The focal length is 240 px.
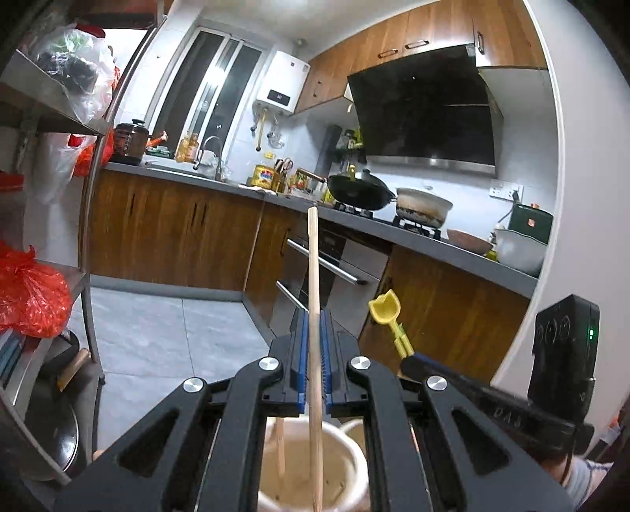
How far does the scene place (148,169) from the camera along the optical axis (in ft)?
3.50

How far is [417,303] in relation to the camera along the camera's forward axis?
0.58 metres

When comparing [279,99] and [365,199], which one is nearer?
[365,199]

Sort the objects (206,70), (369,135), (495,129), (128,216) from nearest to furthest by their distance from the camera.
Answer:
1. (495,129)
2. (128,216)
3. (369,135)
4. (206,70)

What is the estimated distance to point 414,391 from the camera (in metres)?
0.07

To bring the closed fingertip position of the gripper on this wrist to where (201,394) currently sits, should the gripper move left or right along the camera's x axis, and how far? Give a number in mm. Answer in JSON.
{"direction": "left", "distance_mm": 34}

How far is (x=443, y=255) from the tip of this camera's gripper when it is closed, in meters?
0.49

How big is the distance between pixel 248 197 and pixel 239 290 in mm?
636

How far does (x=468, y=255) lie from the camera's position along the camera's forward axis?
1.488ft

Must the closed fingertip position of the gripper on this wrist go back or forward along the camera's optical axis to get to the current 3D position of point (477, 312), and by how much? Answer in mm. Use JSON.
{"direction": "forward", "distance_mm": 305}

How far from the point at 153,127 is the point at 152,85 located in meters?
0.39

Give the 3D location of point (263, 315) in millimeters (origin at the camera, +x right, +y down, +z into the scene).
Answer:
(-276, 324, 1345)

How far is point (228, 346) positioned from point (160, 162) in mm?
1439

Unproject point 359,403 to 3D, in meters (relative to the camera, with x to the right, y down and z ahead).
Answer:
(0.015, 0.046, 0.066)

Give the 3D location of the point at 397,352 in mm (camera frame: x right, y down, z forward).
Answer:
(234, 258, 602)

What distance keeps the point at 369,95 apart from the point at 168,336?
1731 millimetres

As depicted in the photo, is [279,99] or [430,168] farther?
[279,99]

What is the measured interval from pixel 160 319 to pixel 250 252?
72.9cm

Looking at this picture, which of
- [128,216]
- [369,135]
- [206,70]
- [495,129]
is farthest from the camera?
[206,70]

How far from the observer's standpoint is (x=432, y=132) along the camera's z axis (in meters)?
0.98

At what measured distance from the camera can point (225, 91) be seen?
5.422 feet

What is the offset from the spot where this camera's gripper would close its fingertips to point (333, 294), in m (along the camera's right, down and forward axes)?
(0.077, 0.094, 0.735)

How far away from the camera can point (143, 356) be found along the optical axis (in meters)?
0.82

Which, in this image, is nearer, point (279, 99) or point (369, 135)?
point (369, 135)

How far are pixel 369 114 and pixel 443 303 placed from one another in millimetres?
1230

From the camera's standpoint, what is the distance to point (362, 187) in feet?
3.55

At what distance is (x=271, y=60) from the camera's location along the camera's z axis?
1.53m
